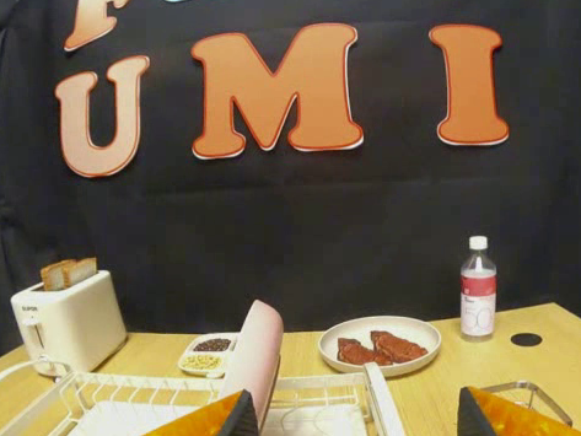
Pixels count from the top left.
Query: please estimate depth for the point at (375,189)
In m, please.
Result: Roughly 0.768 m.
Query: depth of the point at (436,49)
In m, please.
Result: I'd say 0.716 m.
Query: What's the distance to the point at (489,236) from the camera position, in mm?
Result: That's 738 mm.
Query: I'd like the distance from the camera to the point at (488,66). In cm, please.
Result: The point at (488,66) sits about 70.2 cm away.
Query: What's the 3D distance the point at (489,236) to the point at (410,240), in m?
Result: It's about 0.165 m.
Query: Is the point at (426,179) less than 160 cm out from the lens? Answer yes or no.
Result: yes
